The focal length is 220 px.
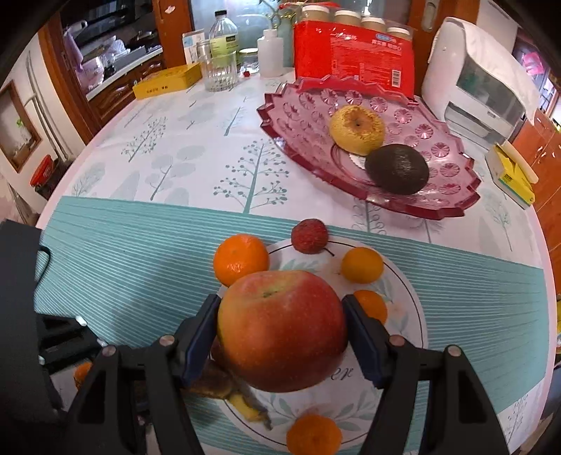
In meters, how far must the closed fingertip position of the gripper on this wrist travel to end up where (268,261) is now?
0.045

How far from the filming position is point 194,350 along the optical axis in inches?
2.88

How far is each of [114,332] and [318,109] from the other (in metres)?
0.378

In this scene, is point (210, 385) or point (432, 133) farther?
point (432, 133)

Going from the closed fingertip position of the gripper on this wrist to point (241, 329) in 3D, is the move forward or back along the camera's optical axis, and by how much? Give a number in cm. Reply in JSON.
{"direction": "back", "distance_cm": 4.7}

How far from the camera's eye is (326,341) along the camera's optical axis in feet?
0.269

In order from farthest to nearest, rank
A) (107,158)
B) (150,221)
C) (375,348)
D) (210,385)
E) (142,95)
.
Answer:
1. (142,95)
2. (107,158)
3. (150,221)
4. (210,385)
5. (375,348)

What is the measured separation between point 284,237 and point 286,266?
29mm

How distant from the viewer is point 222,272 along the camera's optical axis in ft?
0.527

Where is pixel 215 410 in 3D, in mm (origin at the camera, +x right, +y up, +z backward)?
(-55, -142, -130)

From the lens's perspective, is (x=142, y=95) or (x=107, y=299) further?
(x=142, y=95)

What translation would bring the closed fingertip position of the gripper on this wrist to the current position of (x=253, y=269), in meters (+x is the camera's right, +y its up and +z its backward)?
(-0.022, 0.015, -0.029)

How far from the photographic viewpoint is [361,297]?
0.486 feet

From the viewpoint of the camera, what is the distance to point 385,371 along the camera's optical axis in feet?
0.194

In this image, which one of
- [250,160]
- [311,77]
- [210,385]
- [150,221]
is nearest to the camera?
[210,385]

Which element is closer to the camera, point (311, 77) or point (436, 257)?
point (436, 257)

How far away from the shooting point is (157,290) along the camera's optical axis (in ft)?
0.582

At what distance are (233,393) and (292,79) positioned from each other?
1.836 feet

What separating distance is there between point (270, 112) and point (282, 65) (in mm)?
340

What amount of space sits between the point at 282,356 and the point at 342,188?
0.372 feet

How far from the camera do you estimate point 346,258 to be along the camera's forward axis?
0.174 metres

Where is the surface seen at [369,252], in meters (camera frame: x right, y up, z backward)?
(0.074, -0.010, -0.168)

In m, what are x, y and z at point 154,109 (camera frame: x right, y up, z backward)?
(-0.288, 0.298, -0.354)

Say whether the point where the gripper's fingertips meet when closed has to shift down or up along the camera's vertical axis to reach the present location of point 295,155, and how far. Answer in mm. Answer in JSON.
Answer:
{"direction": "up", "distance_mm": 102}

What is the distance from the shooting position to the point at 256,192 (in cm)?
22.9

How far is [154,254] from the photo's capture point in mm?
195

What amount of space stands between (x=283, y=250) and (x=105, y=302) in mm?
205
